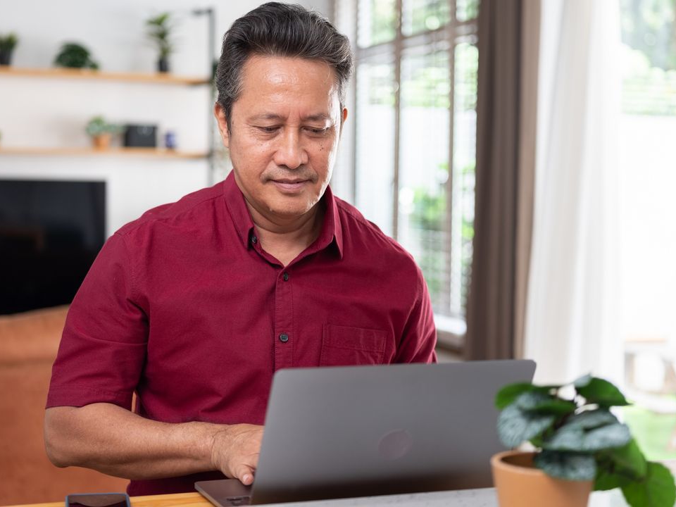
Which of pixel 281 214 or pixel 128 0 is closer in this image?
pixel 281 214

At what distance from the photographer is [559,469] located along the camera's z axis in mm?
797

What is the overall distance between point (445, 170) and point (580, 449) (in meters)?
4.09

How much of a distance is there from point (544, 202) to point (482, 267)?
0.48 m

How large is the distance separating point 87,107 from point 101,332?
185 inches

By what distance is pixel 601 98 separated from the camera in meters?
3.36

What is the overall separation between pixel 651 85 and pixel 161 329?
8.39ft

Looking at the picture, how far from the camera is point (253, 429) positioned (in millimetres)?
1237

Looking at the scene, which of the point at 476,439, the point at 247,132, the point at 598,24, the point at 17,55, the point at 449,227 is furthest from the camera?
the point at 17,55

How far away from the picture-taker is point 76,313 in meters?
1.39

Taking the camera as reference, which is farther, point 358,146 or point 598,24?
point 358,146

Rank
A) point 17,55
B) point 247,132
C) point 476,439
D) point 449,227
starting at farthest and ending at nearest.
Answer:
point 17,55 > point 449,227 > point 247,132 > point 476,439

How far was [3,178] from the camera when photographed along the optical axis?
18.1ft

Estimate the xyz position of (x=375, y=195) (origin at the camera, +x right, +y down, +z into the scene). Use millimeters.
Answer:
(231, -355, 5690)

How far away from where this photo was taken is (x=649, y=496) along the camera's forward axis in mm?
836

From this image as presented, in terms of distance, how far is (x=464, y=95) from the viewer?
4566 mm

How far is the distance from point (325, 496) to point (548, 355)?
2.65 metres

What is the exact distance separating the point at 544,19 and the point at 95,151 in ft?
9.90

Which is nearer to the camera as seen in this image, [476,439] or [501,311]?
[476,439]

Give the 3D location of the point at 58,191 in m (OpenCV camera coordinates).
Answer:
(-1.66, -0.37, 5.55)

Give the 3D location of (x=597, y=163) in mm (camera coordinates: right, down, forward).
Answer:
(941, -328, 3367)

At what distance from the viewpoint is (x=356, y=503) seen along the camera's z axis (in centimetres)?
99

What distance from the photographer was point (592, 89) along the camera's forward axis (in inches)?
133
